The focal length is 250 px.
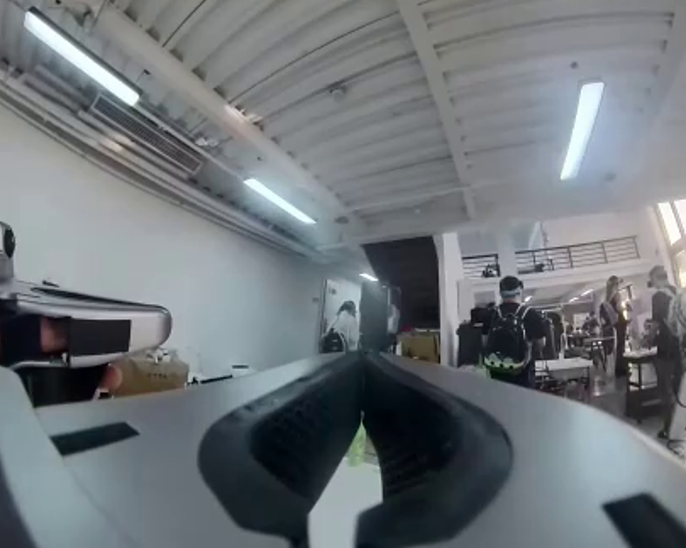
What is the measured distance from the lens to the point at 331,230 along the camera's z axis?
4.131 m

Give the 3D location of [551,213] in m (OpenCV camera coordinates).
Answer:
(2.654, -0.676, 2.588)

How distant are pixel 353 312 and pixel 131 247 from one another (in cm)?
268.4

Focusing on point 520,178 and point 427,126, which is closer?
point 427,126

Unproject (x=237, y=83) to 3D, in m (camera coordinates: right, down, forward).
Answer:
(-0.859, -1.434, 1.584)

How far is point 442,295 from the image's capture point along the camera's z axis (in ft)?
11.301

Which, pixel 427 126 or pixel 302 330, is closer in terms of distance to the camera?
pixel 427 126

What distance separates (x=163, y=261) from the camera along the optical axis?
9.318ft

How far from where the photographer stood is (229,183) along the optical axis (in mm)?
3039

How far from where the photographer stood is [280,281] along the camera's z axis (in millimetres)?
4514

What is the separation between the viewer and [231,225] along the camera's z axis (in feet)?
11.462

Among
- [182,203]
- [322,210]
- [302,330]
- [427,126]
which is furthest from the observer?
[302,330]

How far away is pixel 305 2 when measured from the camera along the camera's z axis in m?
0.970

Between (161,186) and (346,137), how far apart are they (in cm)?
213.1

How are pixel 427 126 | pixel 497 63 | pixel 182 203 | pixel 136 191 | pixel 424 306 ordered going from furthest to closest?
pixel 424 306 > pixel 182 203 > pixel 136 191 > pixel 427 126 > pixel 497 63

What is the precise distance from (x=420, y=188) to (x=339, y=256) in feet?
7.881

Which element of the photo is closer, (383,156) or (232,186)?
(383,156)

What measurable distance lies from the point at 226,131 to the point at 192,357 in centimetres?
264.0

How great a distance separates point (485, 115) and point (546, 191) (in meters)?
1.677

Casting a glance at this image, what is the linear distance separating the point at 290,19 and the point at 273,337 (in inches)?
167.41

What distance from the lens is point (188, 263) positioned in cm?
312.7

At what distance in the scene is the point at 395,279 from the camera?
4.414m

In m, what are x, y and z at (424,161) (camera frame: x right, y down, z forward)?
(0.821, -1.130, 2.330)
